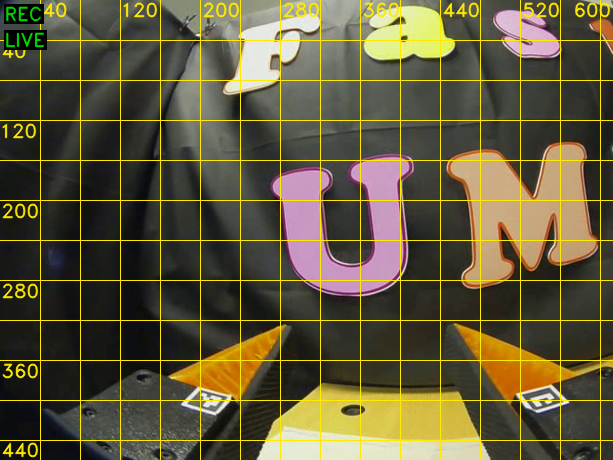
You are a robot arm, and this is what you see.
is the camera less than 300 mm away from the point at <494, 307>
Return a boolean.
false
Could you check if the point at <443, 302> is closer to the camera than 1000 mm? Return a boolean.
true
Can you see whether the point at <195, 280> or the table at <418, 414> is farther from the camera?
the point at <195, 280>
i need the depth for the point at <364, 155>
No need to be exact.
roughly 579 mm
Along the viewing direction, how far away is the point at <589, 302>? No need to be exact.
roughly 386 mm
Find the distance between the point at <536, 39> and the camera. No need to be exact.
roughly 437 mm
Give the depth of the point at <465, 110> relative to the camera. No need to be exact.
roughly 511 mm
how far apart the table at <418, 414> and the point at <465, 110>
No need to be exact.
roughly 766 mm
